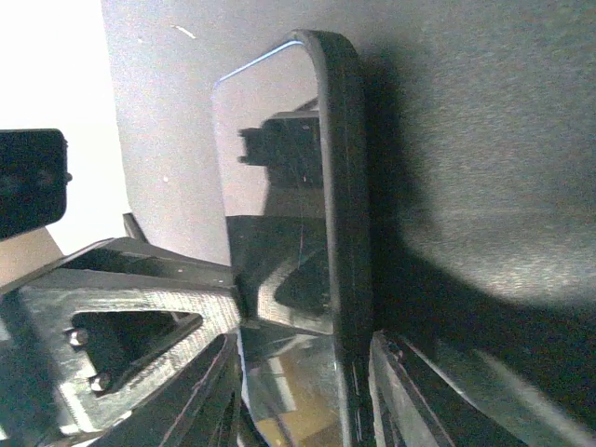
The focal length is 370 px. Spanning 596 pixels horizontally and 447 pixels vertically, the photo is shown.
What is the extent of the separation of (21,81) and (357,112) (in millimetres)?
559

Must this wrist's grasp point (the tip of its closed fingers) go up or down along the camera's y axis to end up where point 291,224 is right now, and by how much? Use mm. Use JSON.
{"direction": "up", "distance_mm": 33}

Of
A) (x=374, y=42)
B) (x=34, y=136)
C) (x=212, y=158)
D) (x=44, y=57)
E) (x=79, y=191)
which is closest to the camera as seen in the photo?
(x=374, y=42)

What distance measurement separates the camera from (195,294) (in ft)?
0.444

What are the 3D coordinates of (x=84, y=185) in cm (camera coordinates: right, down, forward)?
(-32.4, -6.0, 55.9)

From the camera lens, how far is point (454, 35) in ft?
0.239

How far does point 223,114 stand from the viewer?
5.03 inches

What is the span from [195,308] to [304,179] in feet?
0.237

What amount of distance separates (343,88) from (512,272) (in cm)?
5.3

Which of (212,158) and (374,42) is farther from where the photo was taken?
(212,158)

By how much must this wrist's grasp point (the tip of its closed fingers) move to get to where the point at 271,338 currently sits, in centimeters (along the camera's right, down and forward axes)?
(-1.1, 0.7, 3.2)

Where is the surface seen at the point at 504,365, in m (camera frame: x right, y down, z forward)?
(0.045, 0.030, 0.077)

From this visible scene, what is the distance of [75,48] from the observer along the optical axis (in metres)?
0.488

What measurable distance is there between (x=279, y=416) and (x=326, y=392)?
41 millimetres

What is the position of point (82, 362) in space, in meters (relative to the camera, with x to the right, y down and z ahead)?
(-0.079, 0.052, 0.135)

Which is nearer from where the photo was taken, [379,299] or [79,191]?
[379,299]

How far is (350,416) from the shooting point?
0.096m

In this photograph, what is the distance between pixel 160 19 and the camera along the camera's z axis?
0.778 ft

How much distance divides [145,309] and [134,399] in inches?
1.47

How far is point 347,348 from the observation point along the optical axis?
0.093m

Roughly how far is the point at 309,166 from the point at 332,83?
0.020m

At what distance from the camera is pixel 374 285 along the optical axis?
4.25 inches

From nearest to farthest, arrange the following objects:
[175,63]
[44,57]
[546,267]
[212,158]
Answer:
[546,267] → [212,158] → [175,63] → [44,57]

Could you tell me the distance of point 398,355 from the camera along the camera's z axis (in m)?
0.077

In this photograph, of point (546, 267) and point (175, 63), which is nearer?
point (546, 267)

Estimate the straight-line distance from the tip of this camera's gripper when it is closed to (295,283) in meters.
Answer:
0.020

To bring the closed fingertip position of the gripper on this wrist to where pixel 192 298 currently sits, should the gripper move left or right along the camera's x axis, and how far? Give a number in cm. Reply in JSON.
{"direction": "left", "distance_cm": 4.1}
